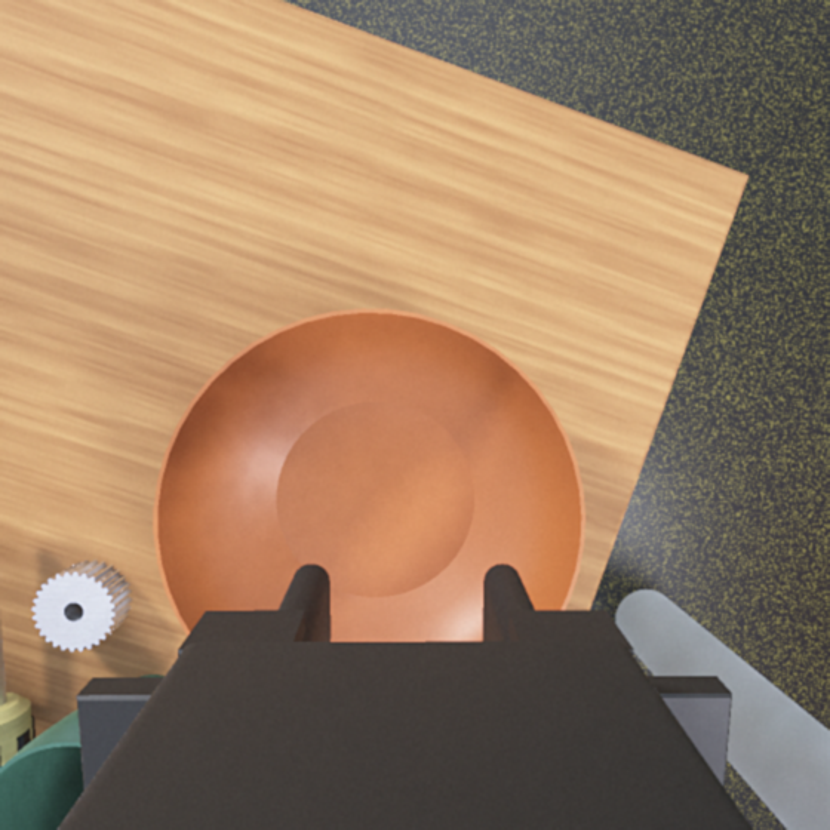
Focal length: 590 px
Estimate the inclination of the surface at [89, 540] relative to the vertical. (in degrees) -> 90°.
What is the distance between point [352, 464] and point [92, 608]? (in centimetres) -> 10 cm.
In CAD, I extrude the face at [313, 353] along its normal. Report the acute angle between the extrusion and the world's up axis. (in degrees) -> 49°.
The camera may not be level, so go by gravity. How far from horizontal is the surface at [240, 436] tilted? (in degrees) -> 40°.
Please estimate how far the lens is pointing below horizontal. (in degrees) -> 86°.
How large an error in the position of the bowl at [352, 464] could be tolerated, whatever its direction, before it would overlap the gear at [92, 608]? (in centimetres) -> 4 cm.
